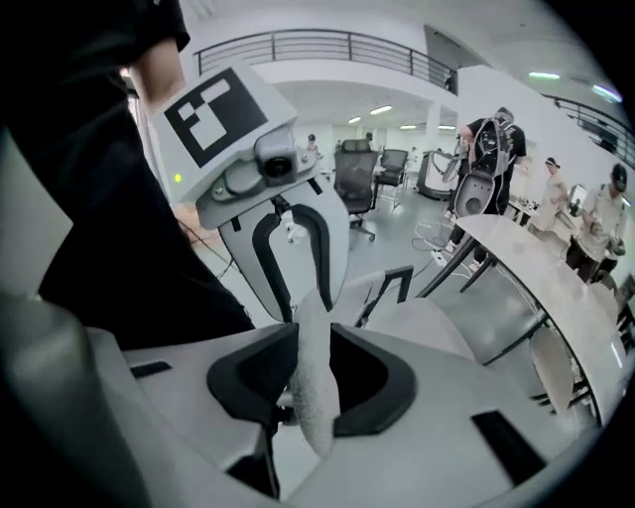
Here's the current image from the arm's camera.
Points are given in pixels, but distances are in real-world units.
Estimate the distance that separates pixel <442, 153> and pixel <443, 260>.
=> Approximately 288.0cm
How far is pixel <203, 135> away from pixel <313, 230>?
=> Approximately 12.3cm
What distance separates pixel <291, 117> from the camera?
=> Approximately 9.2cm
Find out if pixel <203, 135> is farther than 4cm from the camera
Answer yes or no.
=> Yes
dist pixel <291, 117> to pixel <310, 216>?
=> Approximately 8.4cm
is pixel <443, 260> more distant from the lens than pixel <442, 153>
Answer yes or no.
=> No
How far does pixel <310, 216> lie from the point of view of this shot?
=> Approximately 13.0cm
